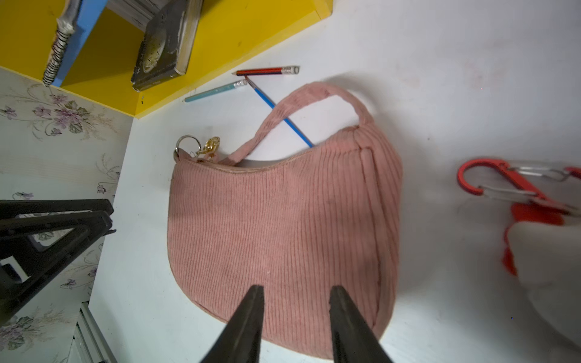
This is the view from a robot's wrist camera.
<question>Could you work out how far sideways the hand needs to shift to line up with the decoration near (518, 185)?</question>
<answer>Right by 11.8cm.</answer>
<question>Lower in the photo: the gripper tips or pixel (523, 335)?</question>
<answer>Pixel (523, 335).</answer>
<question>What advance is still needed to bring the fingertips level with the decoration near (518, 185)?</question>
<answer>Approximately 3.3cm.</answer>
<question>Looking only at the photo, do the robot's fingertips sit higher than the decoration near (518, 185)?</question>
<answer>No.</answer>
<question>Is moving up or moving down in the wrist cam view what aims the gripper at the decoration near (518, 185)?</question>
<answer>Up.</answer>
